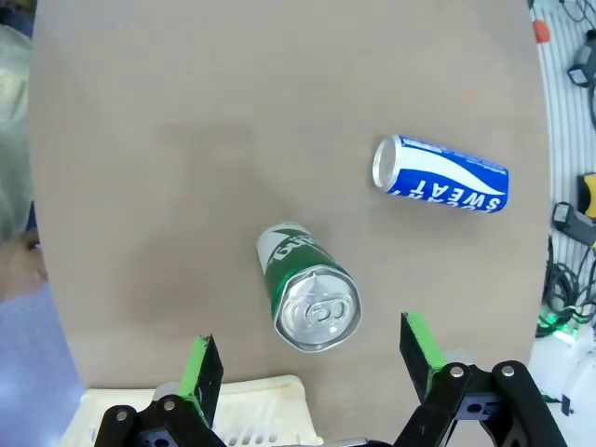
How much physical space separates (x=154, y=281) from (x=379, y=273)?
8.80 inches

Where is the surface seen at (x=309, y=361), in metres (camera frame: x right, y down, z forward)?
(0.006, 0.129, 0.344)

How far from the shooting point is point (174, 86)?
26.9cm

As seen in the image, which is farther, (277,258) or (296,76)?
(296,76)

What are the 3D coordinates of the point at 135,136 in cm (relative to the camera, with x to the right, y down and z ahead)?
(-15.4, -9.6, 27.1)

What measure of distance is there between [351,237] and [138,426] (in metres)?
0.267

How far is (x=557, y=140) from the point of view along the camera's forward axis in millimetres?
485

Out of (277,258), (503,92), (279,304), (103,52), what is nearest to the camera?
(279,304)

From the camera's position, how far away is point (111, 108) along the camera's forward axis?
0.261 meters

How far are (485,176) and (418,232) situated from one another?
0.301 feet

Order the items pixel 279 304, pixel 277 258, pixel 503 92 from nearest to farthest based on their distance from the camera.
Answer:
1. pixel 279 304
2. pixel 277 258
3. pixel 503 92

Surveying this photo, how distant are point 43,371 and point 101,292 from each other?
3.472ft

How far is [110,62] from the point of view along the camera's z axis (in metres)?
0.252

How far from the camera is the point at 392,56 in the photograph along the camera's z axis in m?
0.296

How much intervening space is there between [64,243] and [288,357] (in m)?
0.257

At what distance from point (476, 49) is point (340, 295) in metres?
0.331

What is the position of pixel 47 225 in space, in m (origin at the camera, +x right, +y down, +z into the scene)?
(-0.254, -0.015, 0.266)

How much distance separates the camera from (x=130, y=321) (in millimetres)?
299

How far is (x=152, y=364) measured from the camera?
31.0 cm

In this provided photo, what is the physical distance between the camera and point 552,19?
43.3 centimetres

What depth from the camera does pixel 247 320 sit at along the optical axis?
1.054ft

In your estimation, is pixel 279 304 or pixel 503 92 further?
pixel 503 92

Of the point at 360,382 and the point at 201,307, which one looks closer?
the point at 201,307
